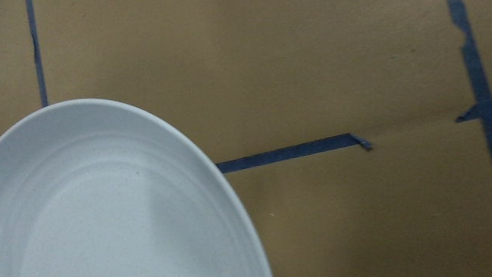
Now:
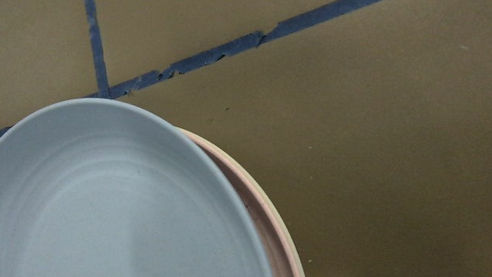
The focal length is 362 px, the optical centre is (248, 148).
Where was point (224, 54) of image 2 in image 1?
hidden
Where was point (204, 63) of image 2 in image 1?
hidden
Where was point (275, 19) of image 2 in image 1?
hidden
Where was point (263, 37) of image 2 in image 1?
hidden
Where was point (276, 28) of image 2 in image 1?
hidden
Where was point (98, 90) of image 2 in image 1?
hidden
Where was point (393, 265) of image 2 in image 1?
out of view
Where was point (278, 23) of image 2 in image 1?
hidden
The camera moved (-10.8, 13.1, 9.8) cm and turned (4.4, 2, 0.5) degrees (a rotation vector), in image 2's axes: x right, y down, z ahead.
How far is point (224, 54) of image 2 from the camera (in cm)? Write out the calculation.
In image 1: hidden, so can't triangulate
Depth by eye ≈ 24.2 cm
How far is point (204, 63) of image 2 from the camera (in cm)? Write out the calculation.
In image 1: hidden, so can't triangulate
Depth by eye ≈ 24.6 cm
